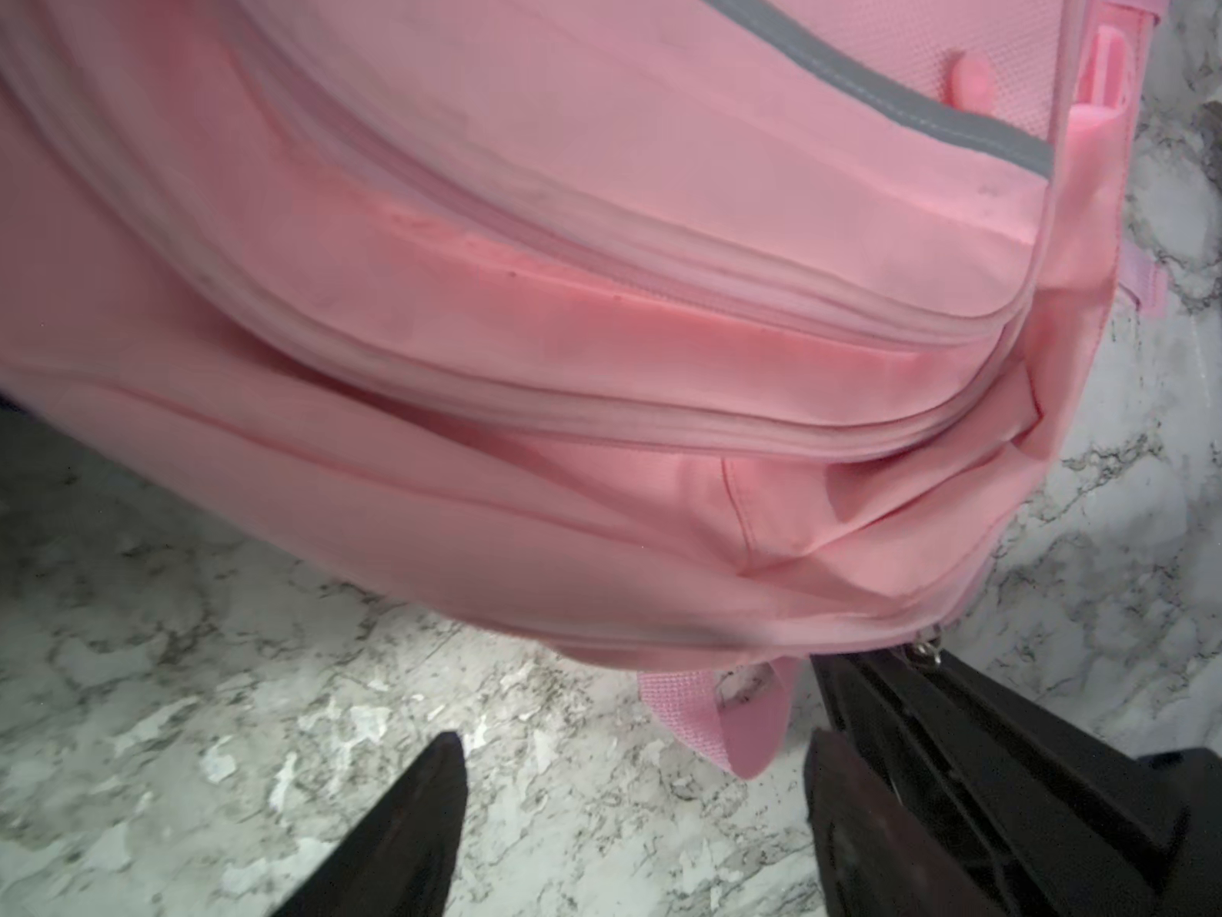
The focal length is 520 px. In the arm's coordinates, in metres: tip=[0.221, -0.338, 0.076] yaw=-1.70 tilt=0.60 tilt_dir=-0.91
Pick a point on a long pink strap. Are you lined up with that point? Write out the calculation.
Long pink strap: at (732, 732)
Where the gripper would land, going straight down: (527, 628)
Gap right in the image ~ 0.065 m
Gap up in the image ~ -0.039 m
Image right, in the arm's axes = (cos(yaw), sin(yaw)) = (cos(-1.70), sin(-1.70)) = (-0.129, -0.992)
Image up, in the arm's axes = (-sin(yaw), cos(yaw)) = (0.992, -0.129)
Move = gap right * image right + gap up * image up = 0.065 * (-0.129, -0.992) + (-0.039) * (0.992, -0.129) = (-0.047, -0.059) m
New position = tip + move = (0.221, -0.338) + (-0.047, -0.059) = (0.174, -0.397) m
Distance to move = sqrt((-0.047)**2 + (-0.059)**2) = 0.075 m
Lined up (within 0.02 m)? 0.075 >= 0.02, so no
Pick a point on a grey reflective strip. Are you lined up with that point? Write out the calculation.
Grey reflective strip: at (963, 129)
Where the gripper would land, going straight down: (527, 628)
Gap right in the image ~ 0.093 m
Gap up in the image ~ 0.123 m
Image right, in the arm's axes = (cos(yaw), sin(yaw)) = (cos(-1.70), sin(-1.70)) = (-0.129, -0.992)
Image up, in the arm's axes = (-sin(yaw), cos(yaw)) = (0.992, -0.129)
Move = gap right * image right + gap up * image up = 0.093 * (-0.129, -0.992) + 0.123 * (0.992, -0.129) = (0.110, -0.108) m
New position = tip + move = (0.221, -0.338) + (0.110, -0.108) = (0.331, -0.446) m
Distance to move = sqrt(0.110**2 + (-0.108)**2) = 0.154 m
Lined up (within 0.02 m)? 0.154 >= 0.02, so no
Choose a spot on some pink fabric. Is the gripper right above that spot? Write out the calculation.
Pink fabric: at (682, 507)
Where the gripper would land, going straight down: (527, 628)
Gap right in the image ~ 0.024 m
Gap up in the image ~ 0.037 m
Image right, in the arm's axes = (cos(yaw), sin(yaw)) = (cos(-1.70), sin(-1.70)) = (-0.129, -0.992)
Image up, in the arm's axes = (-sin(yaw), cos(yaw)) = (0.992, -0.129)
Move = gap right * image right + gap up * image up = 0.024 * (-0.129, -0.992) + 0.037 * (0.992, -0.129) = (0.034, -0.029) m
New position = tip + move = (0.221, -0.338) + (0.034, -0.029) = (0.255, -0.367) m
Distance to move = sqrt(0.034**2 + (-0.029)**2) = 0.045 m
Lined up (within 0.02 m)? 0.045 >= 0.02, so no
